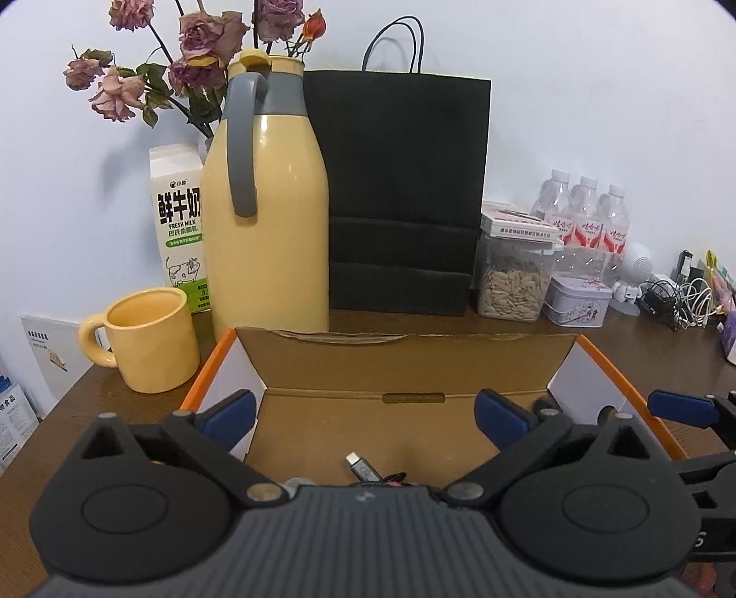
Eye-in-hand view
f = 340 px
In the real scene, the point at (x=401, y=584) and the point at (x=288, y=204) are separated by 12in, point to point.
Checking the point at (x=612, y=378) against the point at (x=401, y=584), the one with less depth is the point at (x=401, y=584).
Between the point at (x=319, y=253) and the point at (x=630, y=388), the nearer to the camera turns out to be the point at (x=630, y=388).
